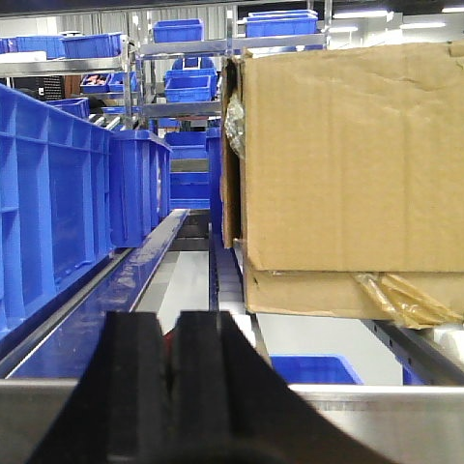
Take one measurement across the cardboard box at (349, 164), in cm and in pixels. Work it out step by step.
Actual size: about 18.8 cm
Edges: (349, 50), (349, 316)
Apparent size = 316 - 50 = 266 px
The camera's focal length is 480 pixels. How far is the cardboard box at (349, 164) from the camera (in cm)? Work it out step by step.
Depth = focal length * actual size / apparent size = 480 * 18.8 / 266 = 33.9 cm
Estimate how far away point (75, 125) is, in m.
0.465
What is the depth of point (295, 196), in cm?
34.3
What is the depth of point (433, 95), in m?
0.321
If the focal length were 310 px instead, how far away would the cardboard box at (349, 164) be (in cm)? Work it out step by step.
Depth = focal length * actual size / apparent size = 310 * 18.8 / 266 = 21.9 cm
